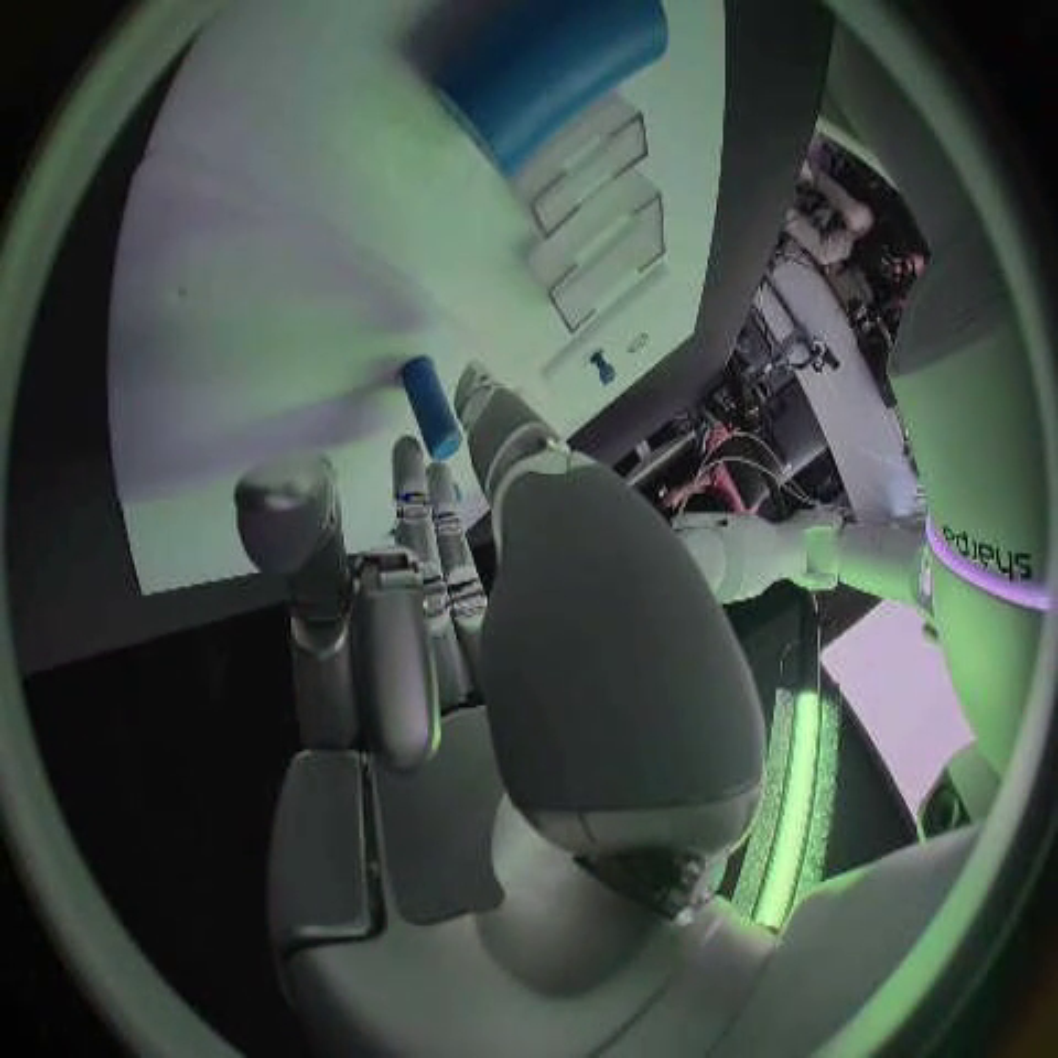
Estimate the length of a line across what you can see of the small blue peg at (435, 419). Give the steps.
Actual span ≈ 4.5 cm
Endpoints: (413, 358), (450, 457)
Span in pixels = sqrt((450 - 413)^2 + (457 - 358)^2) = 106 px
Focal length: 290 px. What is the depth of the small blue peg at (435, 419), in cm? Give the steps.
Distance = focal length * actual span / span in pixels = 290 * 4.5 / 106 = 12.3 cm
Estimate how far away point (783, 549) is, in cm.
35.0
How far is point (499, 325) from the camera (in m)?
0.14
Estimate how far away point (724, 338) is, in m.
0.36
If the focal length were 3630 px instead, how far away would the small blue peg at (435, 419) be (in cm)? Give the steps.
Distance = focal length * actual span / span in pixels = 3630 * 4.5 / 106 = 154.1 cm
